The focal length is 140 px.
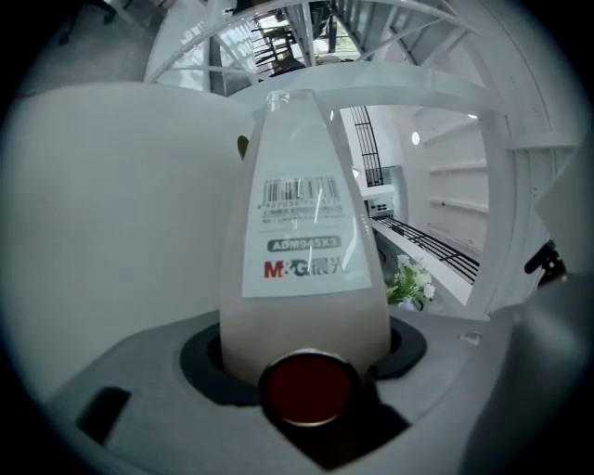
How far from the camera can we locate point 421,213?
5.778 m

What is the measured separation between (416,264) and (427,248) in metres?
4.150

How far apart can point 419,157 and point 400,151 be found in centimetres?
107.0

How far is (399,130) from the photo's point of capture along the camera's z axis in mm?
4751

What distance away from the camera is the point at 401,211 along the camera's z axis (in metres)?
6.485

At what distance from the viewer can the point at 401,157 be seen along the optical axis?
5.338 metres

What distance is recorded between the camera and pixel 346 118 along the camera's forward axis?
4933 millimetres

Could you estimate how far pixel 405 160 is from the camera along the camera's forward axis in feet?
17.501

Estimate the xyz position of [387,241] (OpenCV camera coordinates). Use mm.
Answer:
(2595, 207, 3806)

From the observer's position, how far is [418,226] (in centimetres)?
602.3

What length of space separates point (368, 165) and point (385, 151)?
1103 millimetres

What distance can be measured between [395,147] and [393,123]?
113.9cm

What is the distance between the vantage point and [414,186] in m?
5.548

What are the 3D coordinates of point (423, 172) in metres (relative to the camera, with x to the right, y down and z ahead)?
(6.007, -3.072, 5.200)

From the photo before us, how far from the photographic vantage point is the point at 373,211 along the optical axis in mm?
7548

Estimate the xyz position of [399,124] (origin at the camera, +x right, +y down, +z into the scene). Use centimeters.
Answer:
(452.2, -504.9, 461.4)
